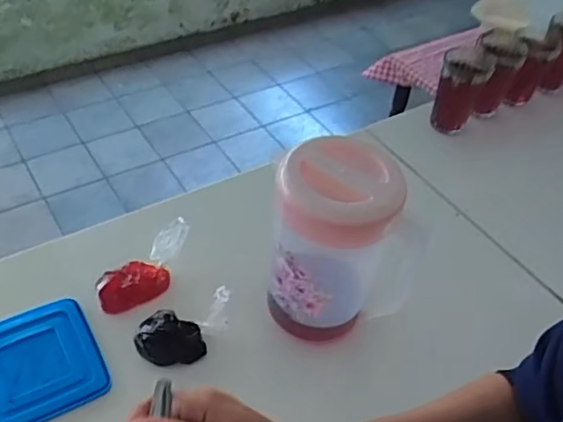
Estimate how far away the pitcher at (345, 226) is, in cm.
66.5
